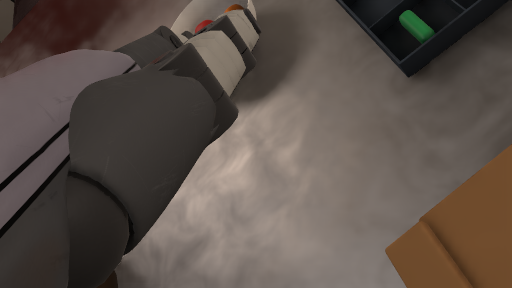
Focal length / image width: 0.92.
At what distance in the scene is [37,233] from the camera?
0.06 metres

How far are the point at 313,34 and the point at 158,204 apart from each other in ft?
1.81

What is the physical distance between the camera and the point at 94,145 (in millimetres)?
79

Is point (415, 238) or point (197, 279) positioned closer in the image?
point (415, 238)

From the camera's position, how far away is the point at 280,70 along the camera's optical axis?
0.62 metres

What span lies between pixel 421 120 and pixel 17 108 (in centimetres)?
43.5

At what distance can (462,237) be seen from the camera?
0.30 meters

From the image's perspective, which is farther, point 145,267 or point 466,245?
point 145,267

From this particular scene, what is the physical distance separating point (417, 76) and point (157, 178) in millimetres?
448

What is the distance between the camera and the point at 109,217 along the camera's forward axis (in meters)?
0.08

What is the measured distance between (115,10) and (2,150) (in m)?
1.04

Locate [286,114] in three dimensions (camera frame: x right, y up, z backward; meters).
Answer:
(0.037, 0.036, -0.575)

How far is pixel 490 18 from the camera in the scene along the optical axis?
466 millimetres

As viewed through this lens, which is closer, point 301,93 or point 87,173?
point 87,173

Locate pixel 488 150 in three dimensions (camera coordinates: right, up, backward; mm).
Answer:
(202, -6, -409)

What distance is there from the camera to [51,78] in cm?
9.0

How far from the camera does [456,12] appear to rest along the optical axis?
0.49m

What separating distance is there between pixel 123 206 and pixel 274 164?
0.47 meters

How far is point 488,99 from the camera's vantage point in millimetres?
430

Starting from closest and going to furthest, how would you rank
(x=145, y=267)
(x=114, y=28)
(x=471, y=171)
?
(x=471, y=171)
(x=145, y=267)
(x=114, y=28)

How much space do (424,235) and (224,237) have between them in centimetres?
28.0

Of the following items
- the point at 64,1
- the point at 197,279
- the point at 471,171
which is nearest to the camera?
the point at 471,171

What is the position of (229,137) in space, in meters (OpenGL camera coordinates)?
(-0.035, 0.009, -0.618)
